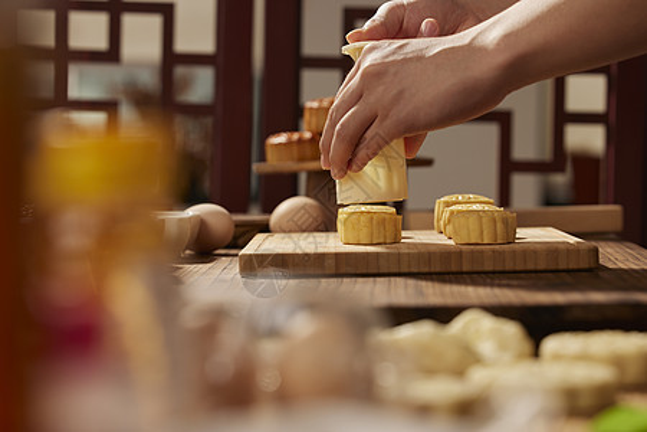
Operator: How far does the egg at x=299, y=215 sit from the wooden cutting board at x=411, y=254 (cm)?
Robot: Around 25.4 centimeters.
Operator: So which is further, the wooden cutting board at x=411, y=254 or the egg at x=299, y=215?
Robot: The egg, it's more distant.
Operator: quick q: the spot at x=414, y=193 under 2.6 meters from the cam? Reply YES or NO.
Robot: YES
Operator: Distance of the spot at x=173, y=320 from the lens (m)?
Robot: The camera is 0.528 meters from the spot at x=173, y=320.
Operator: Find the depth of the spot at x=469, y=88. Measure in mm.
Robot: Maybe 919 millimeters.
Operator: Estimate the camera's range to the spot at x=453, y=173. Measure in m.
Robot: Estimated at 1.641 meters.
